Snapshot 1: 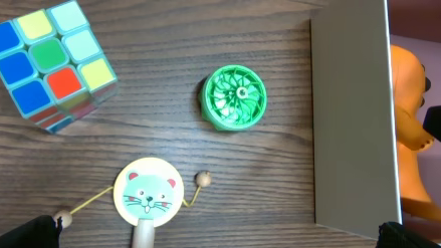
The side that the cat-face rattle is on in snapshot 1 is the left.
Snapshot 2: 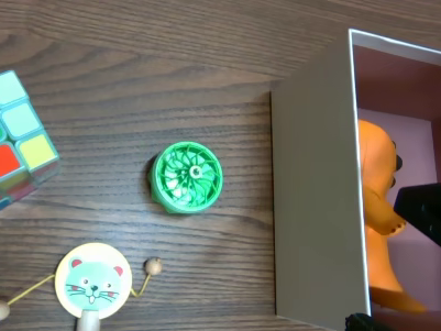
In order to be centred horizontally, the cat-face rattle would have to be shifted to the right.
